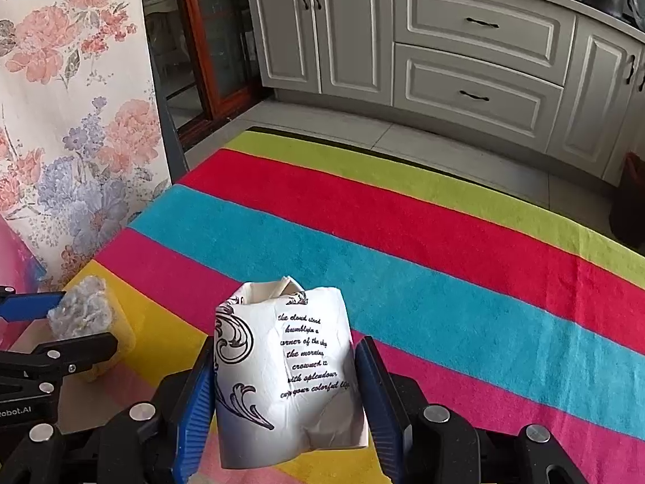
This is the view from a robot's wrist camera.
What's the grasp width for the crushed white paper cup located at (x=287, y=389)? 4.5 cm
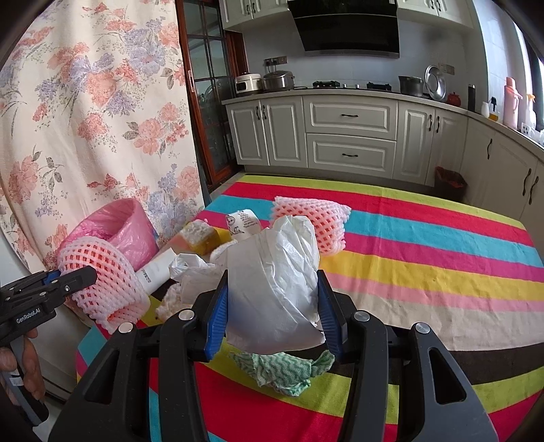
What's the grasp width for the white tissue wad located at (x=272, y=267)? 4.7 cm
